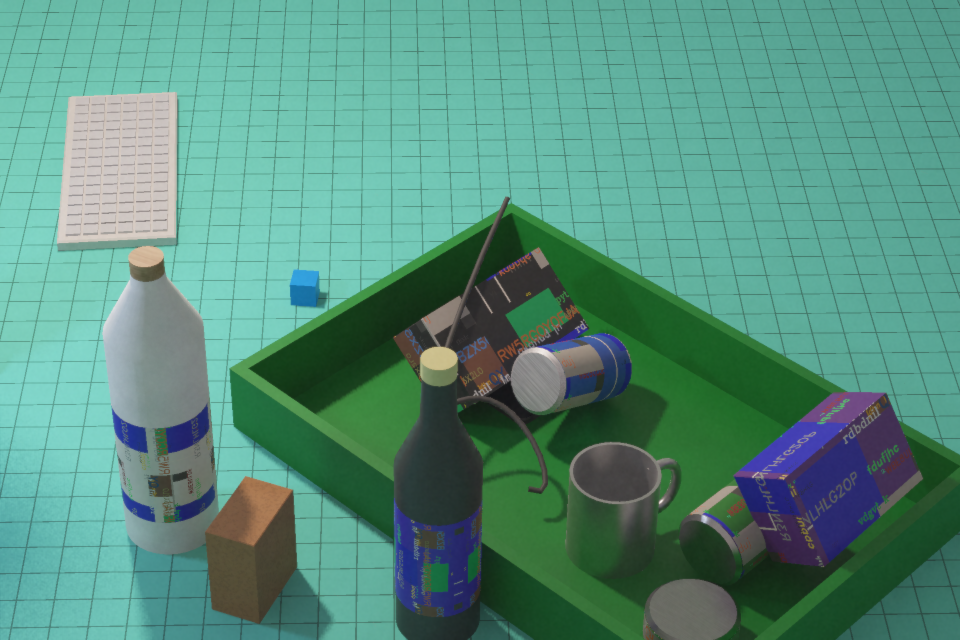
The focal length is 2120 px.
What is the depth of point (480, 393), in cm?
207.0
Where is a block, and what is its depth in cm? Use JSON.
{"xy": [304, 288], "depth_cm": 225.0}
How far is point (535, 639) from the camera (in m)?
1.886
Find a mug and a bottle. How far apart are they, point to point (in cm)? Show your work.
Mug: pixel (610, 525), depth ≈ 190.4 cm
Bottle: pixel (161, 410), depth ≈ 185.8 cm
Gap in the image plane ≈ 41.1 cm
Depth gap = 190.4 - 185.8 = 4.6 cm
Total distance = √(gap in the image plane² + depth gap²) = √(41.1² + 4.6²) = 41.4 cm
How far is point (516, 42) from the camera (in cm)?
270.3
